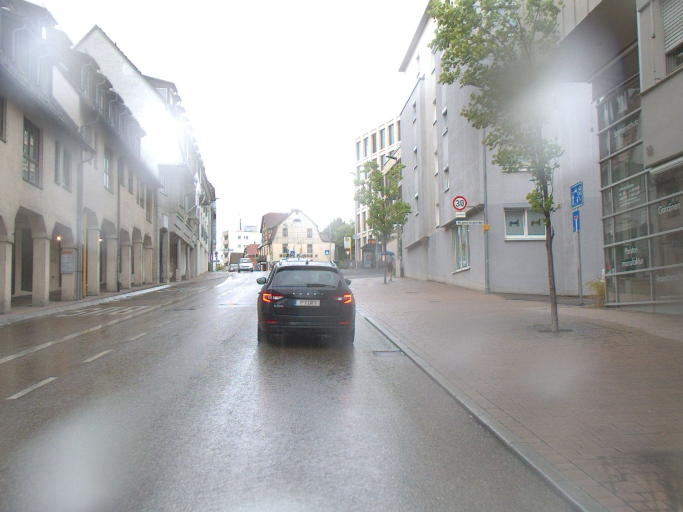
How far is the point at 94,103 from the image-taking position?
34.1 meters

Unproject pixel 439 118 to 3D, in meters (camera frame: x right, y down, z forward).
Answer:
(5.06, -6.72, 37.44)

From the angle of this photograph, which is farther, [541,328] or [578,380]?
[541,328]

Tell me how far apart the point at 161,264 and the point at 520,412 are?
2035 inches

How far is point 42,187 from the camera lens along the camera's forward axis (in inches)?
961

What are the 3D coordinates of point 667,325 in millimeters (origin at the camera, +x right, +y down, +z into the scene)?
(6112, 1237, 13811)

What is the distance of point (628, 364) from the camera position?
32.5 feet

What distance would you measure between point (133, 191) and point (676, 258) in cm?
3003

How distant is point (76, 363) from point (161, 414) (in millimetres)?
4644

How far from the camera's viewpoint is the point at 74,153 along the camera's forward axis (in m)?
28.1

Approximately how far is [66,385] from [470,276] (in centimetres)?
2580

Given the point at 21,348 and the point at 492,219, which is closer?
the point at 21,348

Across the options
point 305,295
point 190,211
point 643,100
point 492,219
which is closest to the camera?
point 305,295

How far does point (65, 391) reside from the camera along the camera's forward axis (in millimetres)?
8598

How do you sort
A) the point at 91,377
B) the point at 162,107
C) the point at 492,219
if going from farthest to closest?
1. the point at 162,107
2. the point at 492,219
3. the point at 91,377

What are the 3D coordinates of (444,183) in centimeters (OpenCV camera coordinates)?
(516, -347, 3666)

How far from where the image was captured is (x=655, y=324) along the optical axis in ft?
45.8

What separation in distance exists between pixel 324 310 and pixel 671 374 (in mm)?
5373

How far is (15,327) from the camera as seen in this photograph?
18.7 metres

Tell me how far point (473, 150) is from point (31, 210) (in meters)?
17.7

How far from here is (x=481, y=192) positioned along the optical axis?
2998 centimetres

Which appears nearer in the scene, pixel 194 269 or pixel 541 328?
pixel 541 328

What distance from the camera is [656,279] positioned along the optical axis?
54.7 feet
